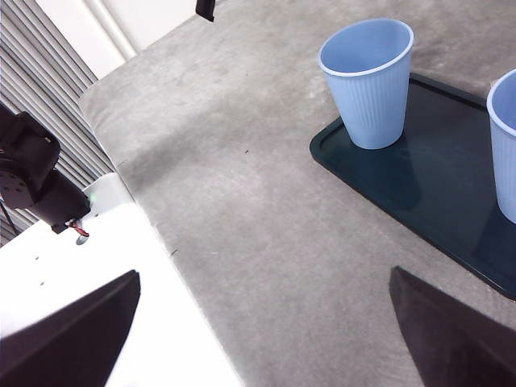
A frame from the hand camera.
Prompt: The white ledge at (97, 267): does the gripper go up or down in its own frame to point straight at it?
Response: Down.

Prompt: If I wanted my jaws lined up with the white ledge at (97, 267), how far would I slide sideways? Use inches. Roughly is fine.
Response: Left 8 inches.

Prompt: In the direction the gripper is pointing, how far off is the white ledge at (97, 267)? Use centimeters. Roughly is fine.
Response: 27 centimeters.

